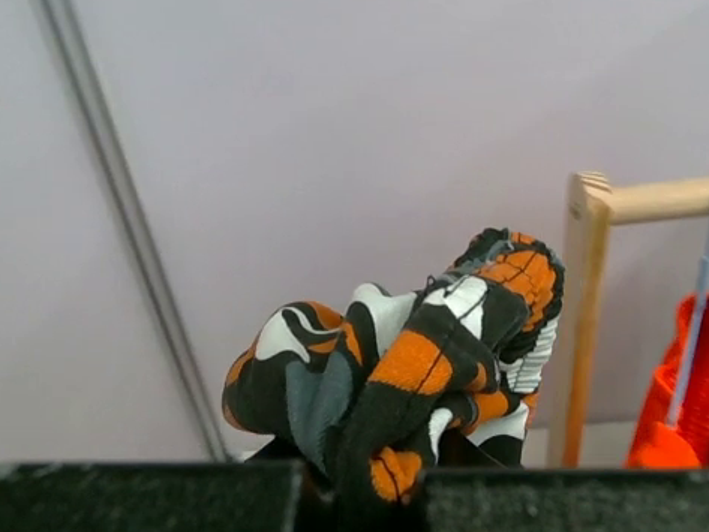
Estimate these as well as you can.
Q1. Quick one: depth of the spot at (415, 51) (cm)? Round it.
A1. Its depth is about 64cm.

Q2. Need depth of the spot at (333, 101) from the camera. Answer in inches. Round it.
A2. I'd say 27in.

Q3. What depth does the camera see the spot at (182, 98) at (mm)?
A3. I'd estimate 681mm.

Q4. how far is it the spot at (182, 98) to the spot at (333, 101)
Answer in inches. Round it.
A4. Somewhere around 7in.

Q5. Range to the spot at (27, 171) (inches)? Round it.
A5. That's 23in.

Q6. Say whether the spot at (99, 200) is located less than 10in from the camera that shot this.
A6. No

